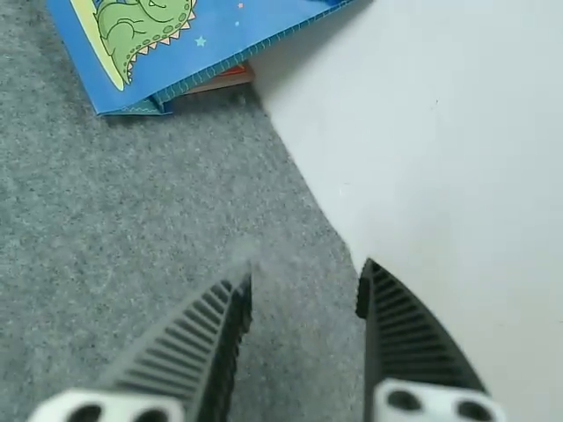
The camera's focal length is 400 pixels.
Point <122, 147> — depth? Roughly 0.368 m
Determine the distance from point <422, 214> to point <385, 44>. Roughly 0.169 m
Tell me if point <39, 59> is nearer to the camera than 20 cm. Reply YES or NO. NO
